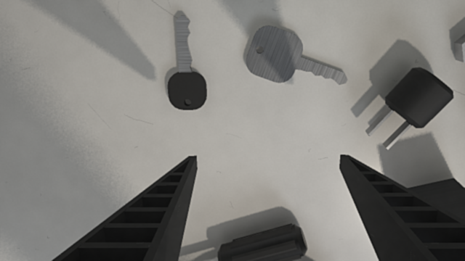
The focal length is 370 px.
Operator: From this vantage point, how far off is the plug (mm)?
Robot: 183 millimetres.
Operator: Need to align with the plug: what's my horizontal and vertical correction (mm)?
Robot: 72 millimetres right, then 24 millimetres up.
Operator: aligned with the key at pixel x=284, y=57 within 20 millimetres?
Robot: No.
